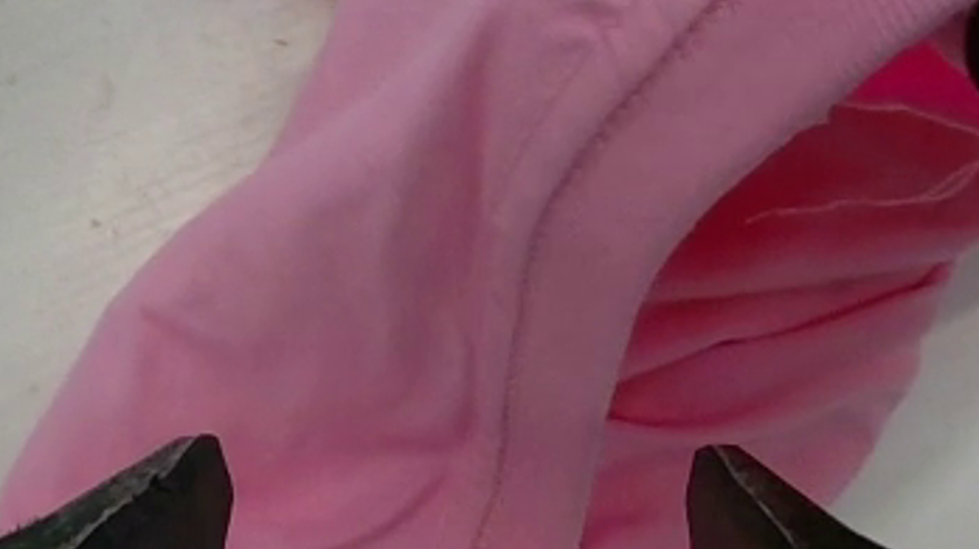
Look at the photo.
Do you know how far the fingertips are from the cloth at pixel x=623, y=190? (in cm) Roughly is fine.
Estimated at 5 centimetres.
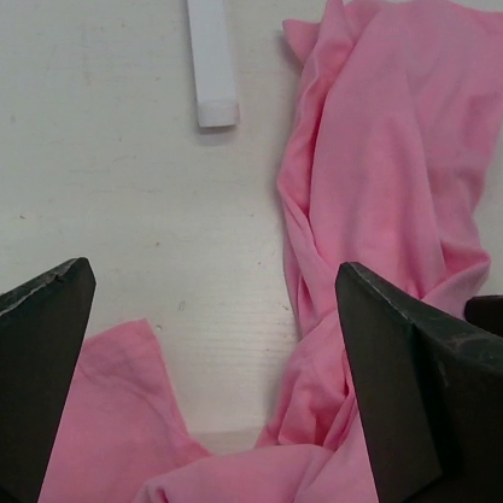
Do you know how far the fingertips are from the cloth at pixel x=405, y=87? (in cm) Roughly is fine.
Estimated at 22 centimetres.
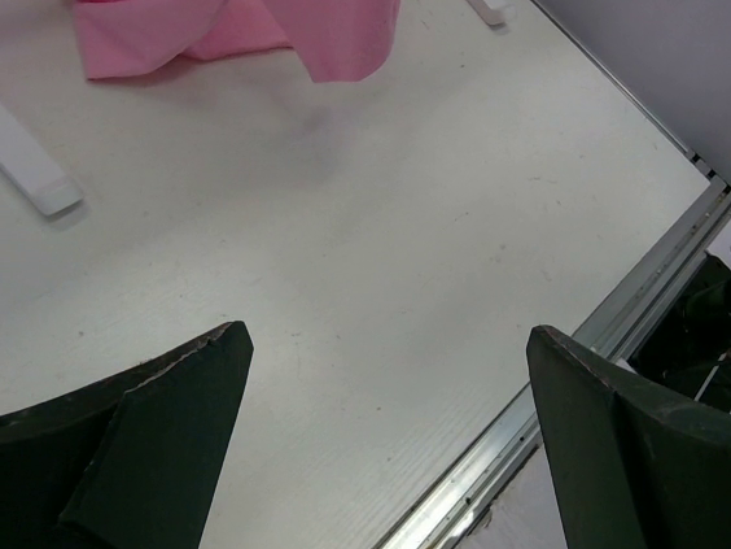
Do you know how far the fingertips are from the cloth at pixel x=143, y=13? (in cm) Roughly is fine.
Estimated at 39 centimetres.
